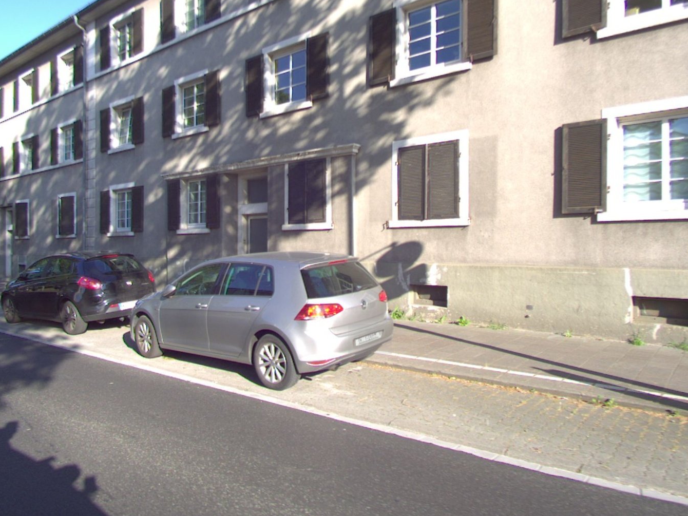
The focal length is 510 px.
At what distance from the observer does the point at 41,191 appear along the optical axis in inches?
811

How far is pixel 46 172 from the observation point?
20.3m

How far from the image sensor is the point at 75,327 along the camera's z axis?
9.05 m

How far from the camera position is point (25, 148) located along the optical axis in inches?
875

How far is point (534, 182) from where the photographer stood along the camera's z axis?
9.01 meters

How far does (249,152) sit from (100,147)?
756cm

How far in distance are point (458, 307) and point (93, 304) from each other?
6700mm

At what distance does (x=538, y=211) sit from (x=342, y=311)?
495 centimetres

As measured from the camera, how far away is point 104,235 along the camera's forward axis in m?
17.3

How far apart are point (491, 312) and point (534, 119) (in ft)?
10.9

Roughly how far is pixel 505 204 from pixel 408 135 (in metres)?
2.41

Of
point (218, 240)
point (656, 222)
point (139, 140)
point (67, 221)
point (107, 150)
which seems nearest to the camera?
point (656, 222)

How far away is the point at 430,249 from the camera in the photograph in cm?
1014

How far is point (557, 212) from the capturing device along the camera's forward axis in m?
8.81

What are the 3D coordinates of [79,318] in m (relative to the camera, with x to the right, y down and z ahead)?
(-4.78, 1.06, 8.89)

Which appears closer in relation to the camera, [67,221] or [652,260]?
[652,260]

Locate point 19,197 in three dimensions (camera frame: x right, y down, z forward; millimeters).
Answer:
(-14828, -2682, 22047)

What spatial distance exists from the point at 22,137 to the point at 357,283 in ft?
73.6

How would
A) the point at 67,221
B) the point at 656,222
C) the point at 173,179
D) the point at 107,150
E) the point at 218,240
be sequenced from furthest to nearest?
the point at 67,221
the point at 107,150
the point at 173,179
the point at 218,240
the point at 656,222

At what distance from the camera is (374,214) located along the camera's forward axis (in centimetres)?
1087

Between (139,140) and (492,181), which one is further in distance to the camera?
(139,140)

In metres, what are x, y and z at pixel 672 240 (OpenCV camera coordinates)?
(4.74, -0.26, 7.93)

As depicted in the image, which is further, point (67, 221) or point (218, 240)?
point (67, 221)
